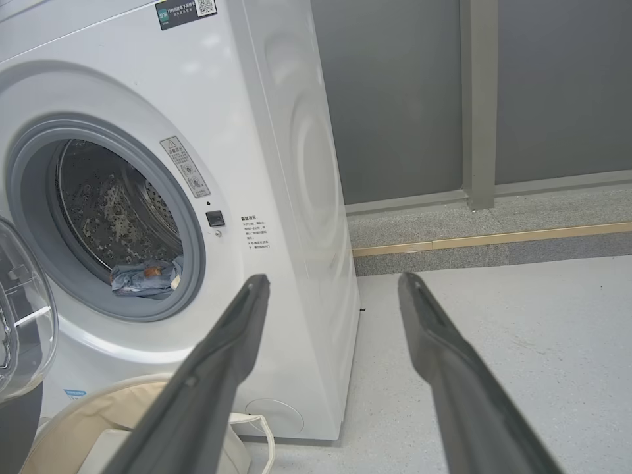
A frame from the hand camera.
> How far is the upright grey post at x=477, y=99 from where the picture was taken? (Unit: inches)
Approx. 39.9 in.
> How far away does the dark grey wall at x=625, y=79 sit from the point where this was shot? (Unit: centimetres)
Approx. 94.8 cm.
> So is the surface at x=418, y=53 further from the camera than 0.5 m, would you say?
Yes.
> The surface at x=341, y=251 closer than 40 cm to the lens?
No.
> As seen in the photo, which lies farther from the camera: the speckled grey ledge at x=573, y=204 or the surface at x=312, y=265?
The speckled grey ledge at x=573, y=204.
